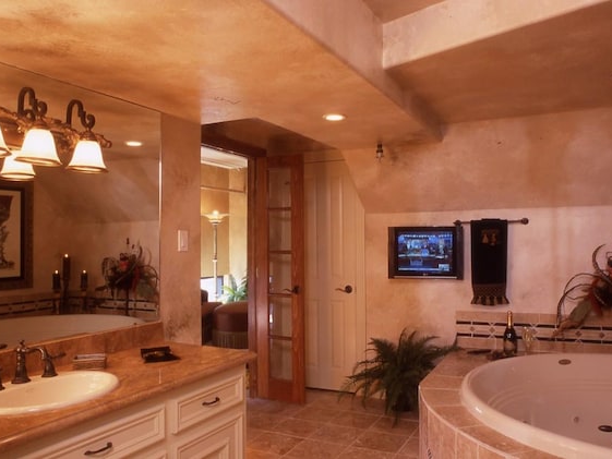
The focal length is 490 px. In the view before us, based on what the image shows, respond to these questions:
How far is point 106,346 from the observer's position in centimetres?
226

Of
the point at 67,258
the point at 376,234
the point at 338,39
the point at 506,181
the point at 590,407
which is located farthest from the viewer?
the point at 376,234

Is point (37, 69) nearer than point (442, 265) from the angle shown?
Yes

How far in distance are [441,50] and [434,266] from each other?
2.08 meters

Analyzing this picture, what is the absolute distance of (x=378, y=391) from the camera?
13.1 feet

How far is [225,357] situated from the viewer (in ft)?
7.08

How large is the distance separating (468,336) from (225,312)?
298 cm

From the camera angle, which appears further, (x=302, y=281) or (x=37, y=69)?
(x=302, y=281)

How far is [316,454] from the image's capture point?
3.17 m

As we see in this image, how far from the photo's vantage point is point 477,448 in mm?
1828

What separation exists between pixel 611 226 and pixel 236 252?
5784 millimetres

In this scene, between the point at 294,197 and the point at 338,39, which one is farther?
the point at 294,197

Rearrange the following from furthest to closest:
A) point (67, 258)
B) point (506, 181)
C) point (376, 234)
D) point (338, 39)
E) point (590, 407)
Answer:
point (376, 234) → point (506, 181) → point (590, 407) → point (67, 258) → point (338, 39)

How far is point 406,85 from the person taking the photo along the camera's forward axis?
8.02 ft

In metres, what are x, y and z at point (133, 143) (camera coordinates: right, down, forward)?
(-0.85, -0.43, 2.46)

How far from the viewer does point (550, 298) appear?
3451 millimetres

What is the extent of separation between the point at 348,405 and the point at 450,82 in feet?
9.11

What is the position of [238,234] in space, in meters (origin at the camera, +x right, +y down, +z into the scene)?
(-1.10, 0.09, 8.07)

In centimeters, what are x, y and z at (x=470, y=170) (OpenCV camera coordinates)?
(116, -42, 343)

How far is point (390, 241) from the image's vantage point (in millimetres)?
3925

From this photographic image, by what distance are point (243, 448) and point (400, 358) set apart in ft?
5.81

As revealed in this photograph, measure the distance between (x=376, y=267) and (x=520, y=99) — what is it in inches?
71.5

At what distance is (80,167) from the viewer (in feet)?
6.94
